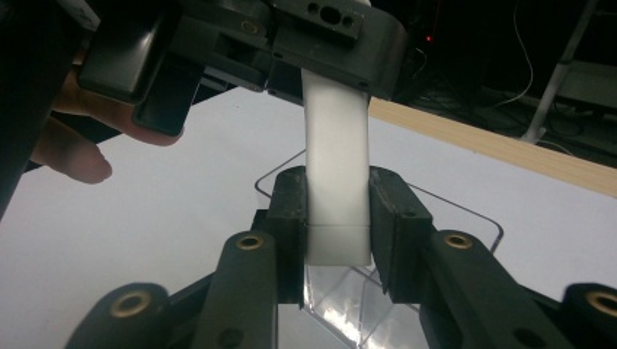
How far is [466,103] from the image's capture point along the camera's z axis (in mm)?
1558

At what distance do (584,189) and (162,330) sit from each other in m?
0.401

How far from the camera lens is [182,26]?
0.380 feet

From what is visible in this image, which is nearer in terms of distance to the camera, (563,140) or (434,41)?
(563,140)

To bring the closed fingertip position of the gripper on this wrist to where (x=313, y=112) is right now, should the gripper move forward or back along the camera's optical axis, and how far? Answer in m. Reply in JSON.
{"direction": "back", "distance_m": 0.022}

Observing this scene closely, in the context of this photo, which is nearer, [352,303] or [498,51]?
[352,303]

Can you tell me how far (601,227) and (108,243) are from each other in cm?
44.8

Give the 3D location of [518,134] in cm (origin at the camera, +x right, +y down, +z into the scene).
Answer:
(103.2, -19.3, 153.8)

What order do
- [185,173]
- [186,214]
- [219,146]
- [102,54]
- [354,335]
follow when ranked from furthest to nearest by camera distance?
[219,146]
[185,173]
[186,214]
[354,335]
[102,54]

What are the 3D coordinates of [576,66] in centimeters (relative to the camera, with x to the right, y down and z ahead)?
(106.6, -42.7, 124.4)

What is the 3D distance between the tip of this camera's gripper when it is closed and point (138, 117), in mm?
78

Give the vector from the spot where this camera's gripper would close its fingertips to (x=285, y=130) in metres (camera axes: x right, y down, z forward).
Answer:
(-0.040, -0.068, 0.335)

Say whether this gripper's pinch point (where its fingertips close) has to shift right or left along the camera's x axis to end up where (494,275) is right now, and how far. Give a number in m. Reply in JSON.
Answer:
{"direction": "right", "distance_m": 0.025}

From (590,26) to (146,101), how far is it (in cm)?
162.7

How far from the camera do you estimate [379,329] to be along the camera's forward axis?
174 millimetres

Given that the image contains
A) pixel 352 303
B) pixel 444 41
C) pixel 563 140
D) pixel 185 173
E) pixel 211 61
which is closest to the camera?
pixel 211 61

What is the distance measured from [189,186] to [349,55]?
1.003 feet

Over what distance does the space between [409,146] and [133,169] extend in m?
0.345

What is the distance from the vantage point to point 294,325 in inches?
8.88

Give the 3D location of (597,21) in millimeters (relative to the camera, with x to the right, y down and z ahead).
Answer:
(1067, -564, 1163)

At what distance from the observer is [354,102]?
3.48 inches

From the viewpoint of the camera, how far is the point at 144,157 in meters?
0.408

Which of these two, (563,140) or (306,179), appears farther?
(563,140)

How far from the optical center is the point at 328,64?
0.092 m

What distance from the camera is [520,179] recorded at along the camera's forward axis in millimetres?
334

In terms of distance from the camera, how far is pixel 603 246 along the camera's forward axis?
263 millimetres

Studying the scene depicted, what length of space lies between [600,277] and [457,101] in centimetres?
161.2
